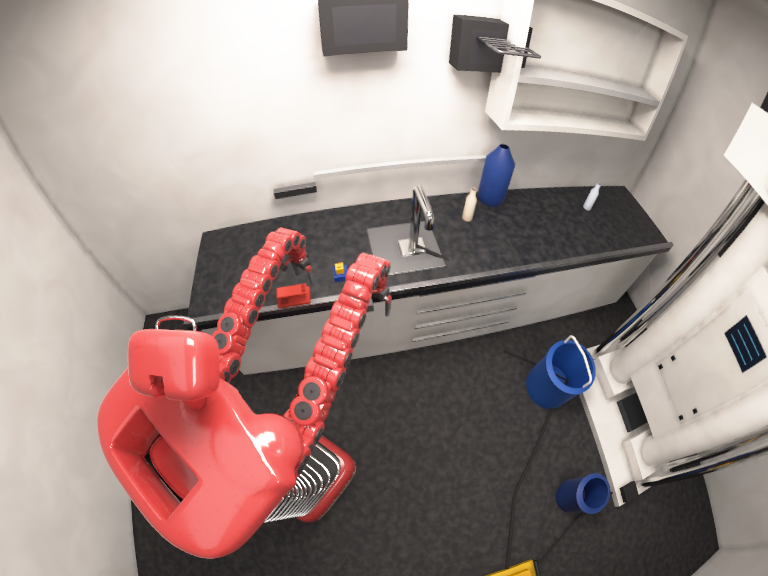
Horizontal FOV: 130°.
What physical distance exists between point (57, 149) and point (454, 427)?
3.016 meters

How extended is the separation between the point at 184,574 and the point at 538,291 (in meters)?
3.071

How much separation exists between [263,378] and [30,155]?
2211 mm

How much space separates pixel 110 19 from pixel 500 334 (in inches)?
121.66

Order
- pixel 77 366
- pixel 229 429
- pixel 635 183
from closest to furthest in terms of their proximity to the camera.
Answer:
pixel 229 429, pixel 77 366, pixel 635 183

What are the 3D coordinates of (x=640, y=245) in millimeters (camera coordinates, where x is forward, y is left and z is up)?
(1858, -1765, 292)

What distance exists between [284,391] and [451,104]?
82.57 inches

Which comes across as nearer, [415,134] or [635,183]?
[415,134]

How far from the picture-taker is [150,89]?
3.801ft

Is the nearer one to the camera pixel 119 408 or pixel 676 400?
pixel 119 408

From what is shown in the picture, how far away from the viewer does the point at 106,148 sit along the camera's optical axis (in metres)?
1.303

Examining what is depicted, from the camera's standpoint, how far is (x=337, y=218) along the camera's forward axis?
6.364 feet

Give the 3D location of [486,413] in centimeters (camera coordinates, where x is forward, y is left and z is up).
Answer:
(212.9, -69.7, -85.4)

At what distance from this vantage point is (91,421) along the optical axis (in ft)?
5.059

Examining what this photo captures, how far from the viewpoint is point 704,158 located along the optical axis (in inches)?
60.35

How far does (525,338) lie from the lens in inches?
96.32

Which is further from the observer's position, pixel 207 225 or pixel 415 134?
pixel 207 225

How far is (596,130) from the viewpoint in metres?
1.536

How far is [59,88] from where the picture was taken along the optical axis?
917mm

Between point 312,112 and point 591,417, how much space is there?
2.641 metres

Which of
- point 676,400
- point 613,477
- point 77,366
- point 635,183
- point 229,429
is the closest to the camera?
point 229,429

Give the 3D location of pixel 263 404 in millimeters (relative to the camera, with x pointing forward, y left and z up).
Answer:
(2163, 838, -810)

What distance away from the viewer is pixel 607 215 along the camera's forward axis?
6.598 feet
